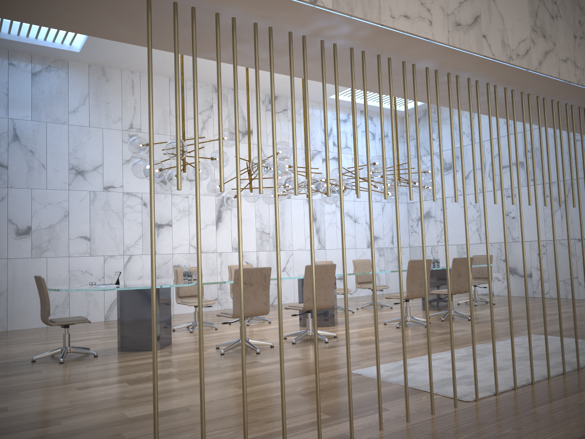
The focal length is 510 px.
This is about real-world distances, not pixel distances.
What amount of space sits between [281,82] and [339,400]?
8.73 metres

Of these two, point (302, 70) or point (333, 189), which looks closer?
point (302, 70)

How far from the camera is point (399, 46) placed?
343cm

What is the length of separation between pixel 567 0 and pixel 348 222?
29.9 feet

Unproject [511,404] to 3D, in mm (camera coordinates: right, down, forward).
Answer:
(1559, 1319, 3615)

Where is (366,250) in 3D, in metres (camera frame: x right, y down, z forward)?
(1.97, 0.83, 13.50)

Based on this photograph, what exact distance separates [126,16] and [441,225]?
1176cm

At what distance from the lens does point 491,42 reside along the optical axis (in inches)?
146

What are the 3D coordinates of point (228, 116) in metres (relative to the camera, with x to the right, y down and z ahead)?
(-1.46, -2.35, 11.53)

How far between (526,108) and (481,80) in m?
1.17

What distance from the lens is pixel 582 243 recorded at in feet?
15.5

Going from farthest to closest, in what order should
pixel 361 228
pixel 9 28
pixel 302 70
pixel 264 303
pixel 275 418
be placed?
pixel 361 228 → pixel 9 28 → pixel 264 303 → pixel 302 70 → pixel 275 418

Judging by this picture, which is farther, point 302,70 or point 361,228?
point 361,228

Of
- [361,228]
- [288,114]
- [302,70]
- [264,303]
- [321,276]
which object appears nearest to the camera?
[302,70]

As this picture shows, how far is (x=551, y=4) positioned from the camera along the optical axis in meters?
4.23

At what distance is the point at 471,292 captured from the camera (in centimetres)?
377

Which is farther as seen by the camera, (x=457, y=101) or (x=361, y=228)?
(x=361, y=228)

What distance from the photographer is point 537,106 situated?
14.8 feet

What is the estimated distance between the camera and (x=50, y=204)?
932 centimetres

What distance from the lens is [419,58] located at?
3660 mm

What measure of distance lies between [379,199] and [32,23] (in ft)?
38.3

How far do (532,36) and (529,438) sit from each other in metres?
2.97

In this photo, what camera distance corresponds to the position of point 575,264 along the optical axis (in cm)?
1057
